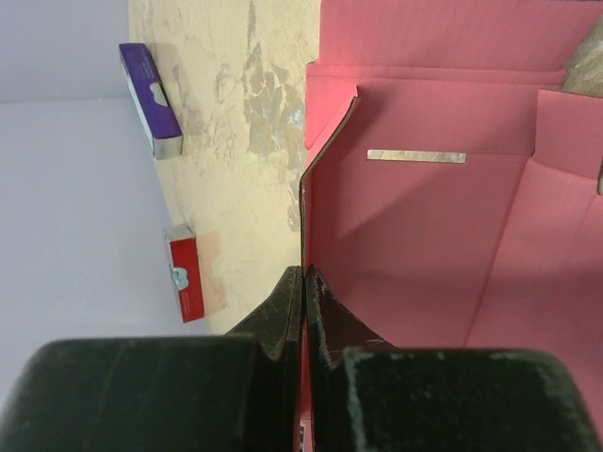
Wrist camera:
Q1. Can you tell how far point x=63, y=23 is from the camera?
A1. 0.628 meters

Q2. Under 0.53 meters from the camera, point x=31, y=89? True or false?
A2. false

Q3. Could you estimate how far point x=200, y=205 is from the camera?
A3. 0.534 meters

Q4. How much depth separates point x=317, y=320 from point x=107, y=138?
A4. 0.712 meters

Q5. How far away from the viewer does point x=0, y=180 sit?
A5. 0.697 meters

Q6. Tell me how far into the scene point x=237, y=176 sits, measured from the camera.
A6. 0.377 meters

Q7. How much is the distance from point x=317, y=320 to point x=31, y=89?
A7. 0.913 meters

